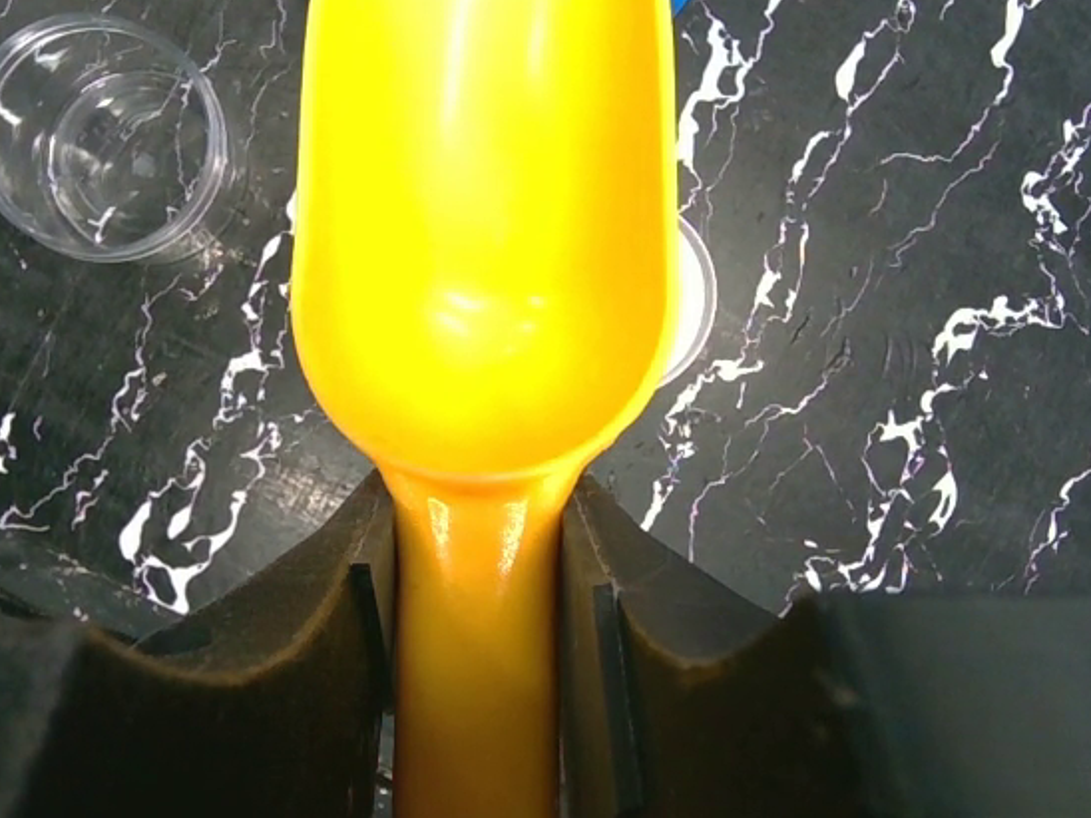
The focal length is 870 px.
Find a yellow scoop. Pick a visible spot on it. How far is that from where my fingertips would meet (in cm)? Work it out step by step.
Where the fingertips would meet: at (482, 480), depth ≈ 14.9 cm
Yellow scoop: at (482, 255), depth ≈ 14.7 cm
Ahead = object depth − fingertip depth = 14.7 − 14.9 = -0.2 cm
Right of the fingertips ≈ 0.0 cm
Down from the fingertips ≈ -3.8 cm
Distance = √(ahead² + right² + down²) = √((-0.2)² + 0.0² + (-3.8)²) = 3.8 cm
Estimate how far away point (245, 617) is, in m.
0.081
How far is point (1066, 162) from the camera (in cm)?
38.5
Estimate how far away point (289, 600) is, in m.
0.086
